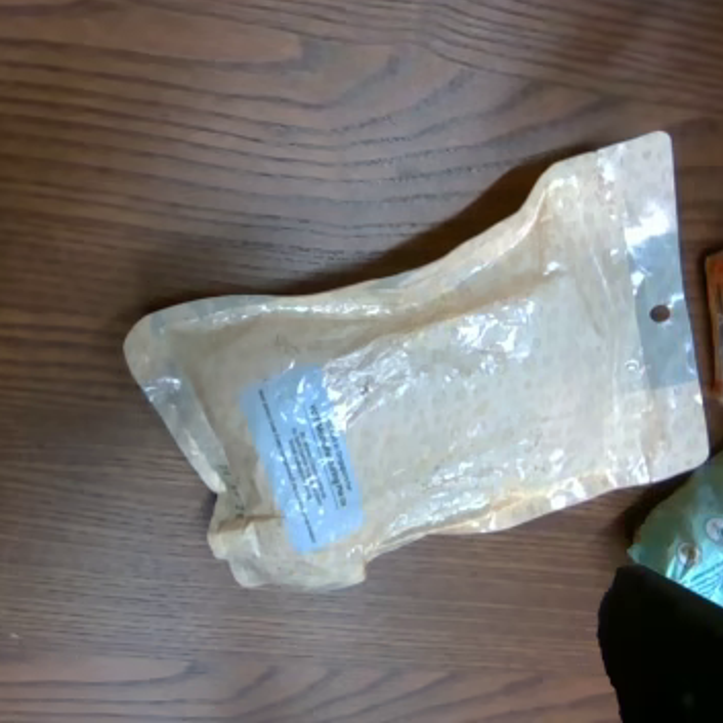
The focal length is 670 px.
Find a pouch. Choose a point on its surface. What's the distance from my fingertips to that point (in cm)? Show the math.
Where the fingertips would meet: pixel (276, 591), depth ≈ 9.5 cm
Pouch: pixel (435, 424), depth ≈ 26.8 cm
Forward = object depth - fingertip depth = 26.8 - 9.5 = 17.3 cm
Right of the fingertips ≈ 6.2 cm
Down from the fingertips ≈ -0.6 cm
Straight-line distance = √(forward² + right² + down²) = √(17.3² + 6.2² + (-0.6)²) = 18.4 cm
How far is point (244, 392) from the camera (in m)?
0.254
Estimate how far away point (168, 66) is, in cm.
25.7
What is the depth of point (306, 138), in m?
0.269
